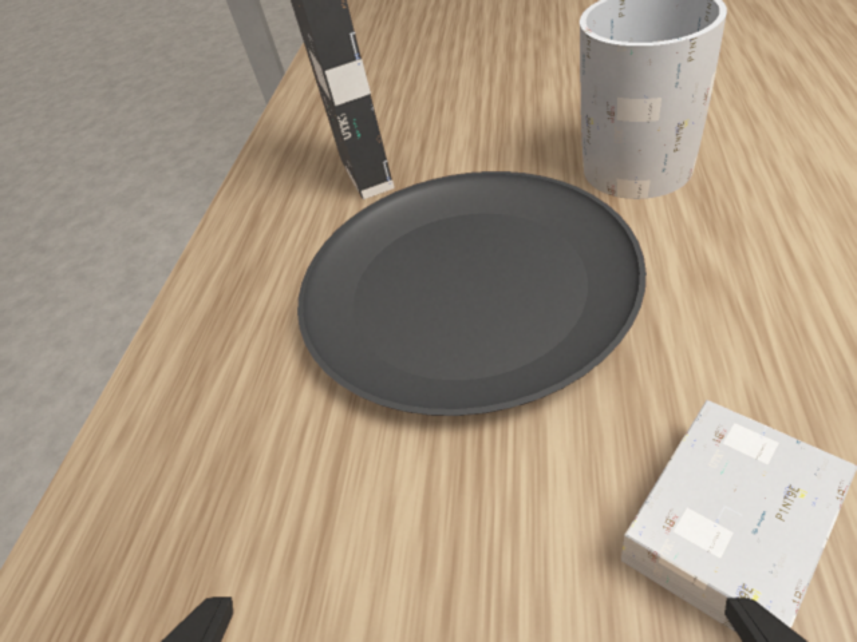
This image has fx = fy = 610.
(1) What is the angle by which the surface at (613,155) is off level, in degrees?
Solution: about 87 deg
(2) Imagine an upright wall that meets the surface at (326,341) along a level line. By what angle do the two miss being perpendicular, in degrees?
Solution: about 26 deg
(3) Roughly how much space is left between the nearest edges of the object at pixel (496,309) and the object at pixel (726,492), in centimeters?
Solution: about 6 cm
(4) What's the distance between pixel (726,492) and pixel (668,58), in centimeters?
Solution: about 28 cm
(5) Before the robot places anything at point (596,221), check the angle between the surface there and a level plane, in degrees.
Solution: about 27 deg
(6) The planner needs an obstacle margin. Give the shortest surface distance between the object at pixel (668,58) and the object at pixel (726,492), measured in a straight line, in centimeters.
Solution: about 21 cm
